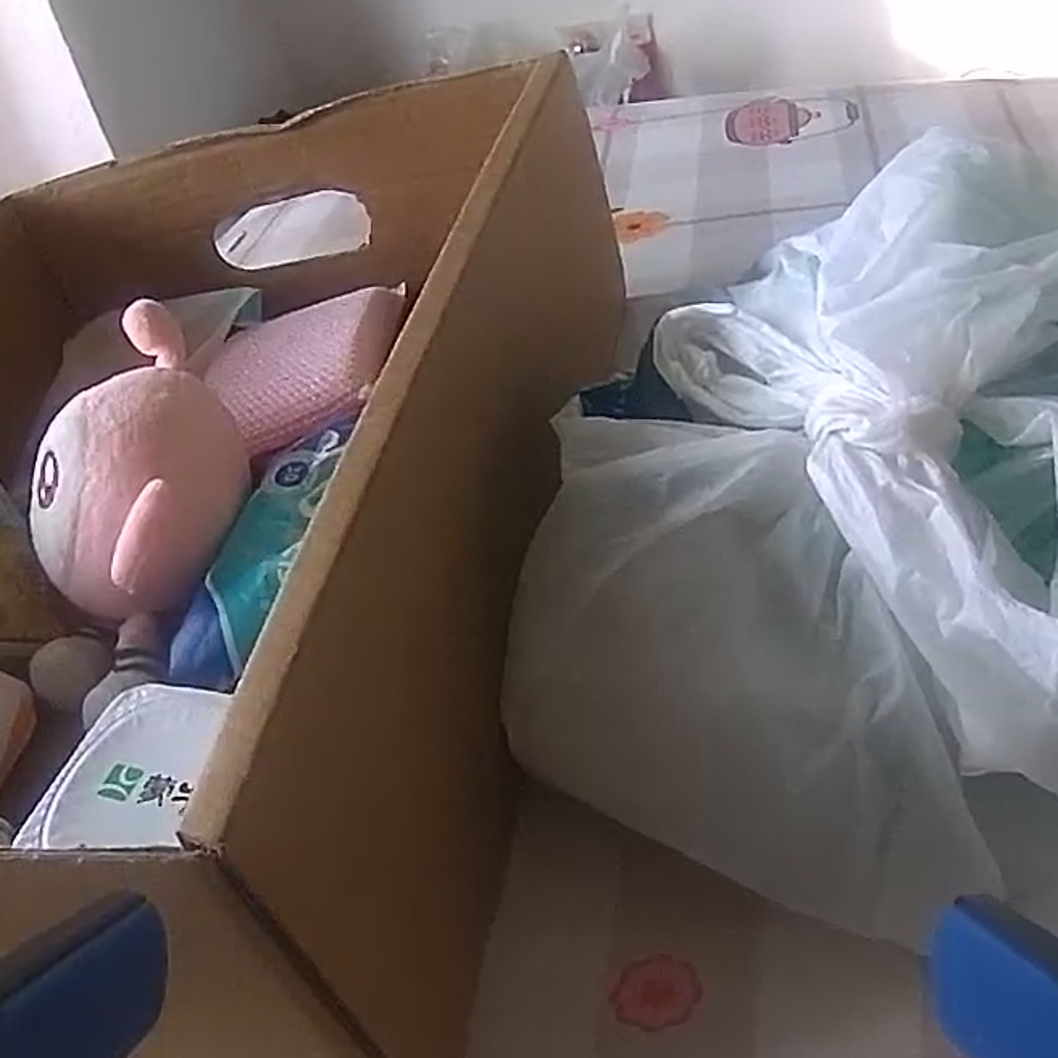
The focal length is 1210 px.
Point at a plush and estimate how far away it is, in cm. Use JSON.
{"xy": [137, 495], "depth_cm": 36.0}
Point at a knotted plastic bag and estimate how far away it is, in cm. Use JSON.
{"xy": [952, 605], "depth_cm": 23.5}
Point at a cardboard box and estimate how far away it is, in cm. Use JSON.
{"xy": [326, 895], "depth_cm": 22.0}
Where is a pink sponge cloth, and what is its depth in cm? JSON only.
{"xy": [289, 371], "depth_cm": 47.3}
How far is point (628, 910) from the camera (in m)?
0.299
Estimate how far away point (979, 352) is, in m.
0.262
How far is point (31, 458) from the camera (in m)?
0.490
